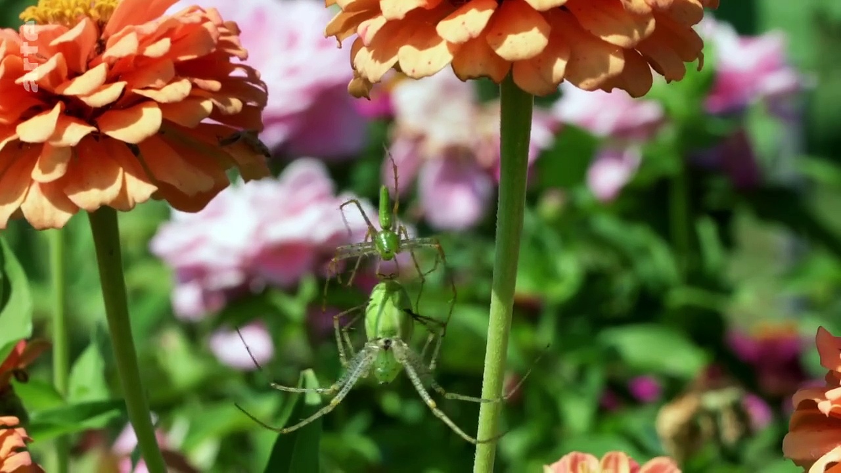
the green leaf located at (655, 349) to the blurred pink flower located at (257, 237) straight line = 111 mm
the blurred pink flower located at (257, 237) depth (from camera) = 475 mm
